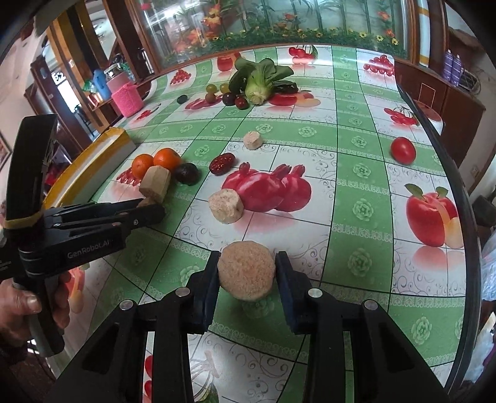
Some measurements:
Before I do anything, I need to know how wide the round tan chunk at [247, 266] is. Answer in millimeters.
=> 31 mm
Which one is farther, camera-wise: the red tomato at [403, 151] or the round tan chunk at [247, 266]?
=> the red tomato
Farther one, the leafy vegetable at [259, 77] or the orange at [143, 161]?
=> the leafy vegetable
